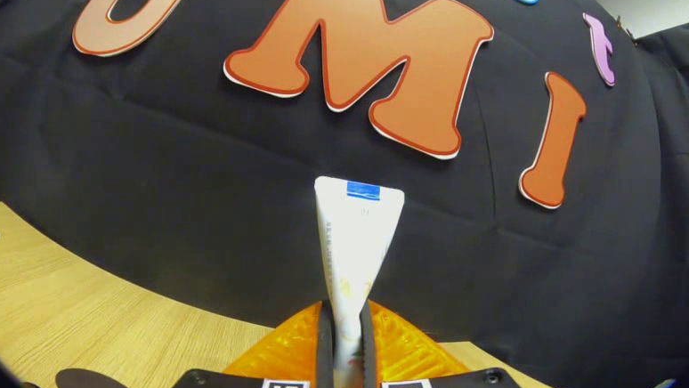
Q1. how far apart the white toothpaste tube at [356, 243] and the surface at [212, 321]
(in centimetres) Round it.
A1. roughly 44 cm

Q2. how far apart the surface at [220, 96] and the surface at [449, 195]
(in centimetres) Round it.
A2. roughly 40 cm

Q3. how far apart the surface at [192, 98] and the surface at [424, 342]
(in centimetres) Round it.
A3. roughly 42 cm

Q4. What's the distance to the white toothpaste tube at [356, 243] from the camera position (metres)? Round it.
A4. roughly 0.13 m

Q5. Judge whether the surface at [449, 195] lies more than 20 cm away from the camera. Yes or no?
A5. yes

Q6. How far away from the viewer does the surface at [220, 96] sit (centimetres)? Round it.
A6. roughly 35 cm

